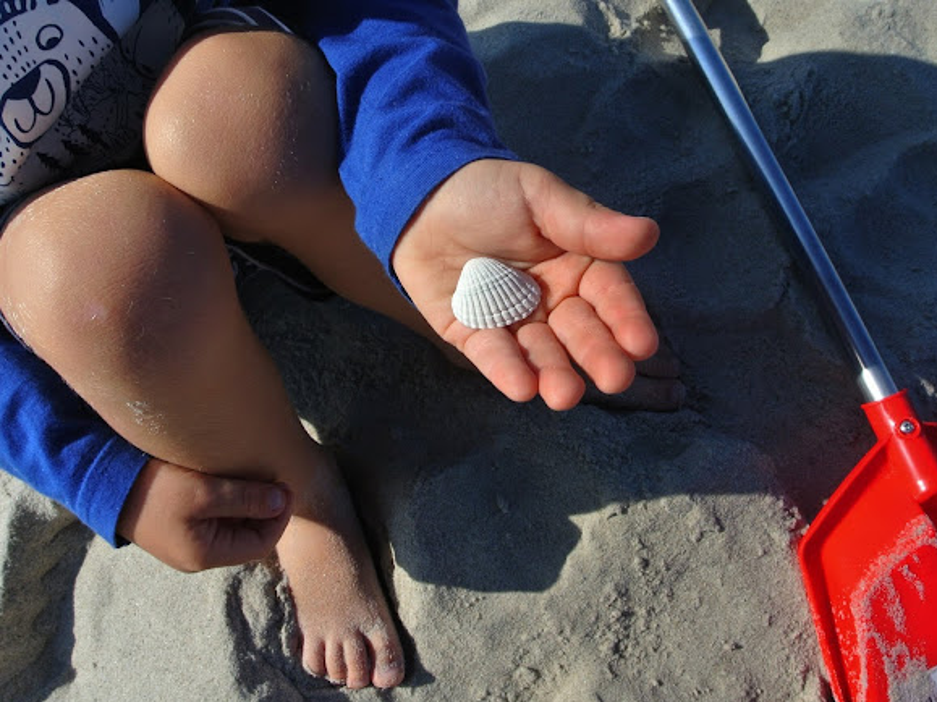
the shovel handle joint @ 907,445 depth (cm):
60
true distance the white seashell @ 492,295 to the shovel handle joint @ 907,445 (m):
0.22
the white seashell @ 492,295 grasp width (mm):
39
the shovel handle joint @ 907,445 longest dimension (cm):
5
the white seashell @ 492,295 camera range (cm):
55
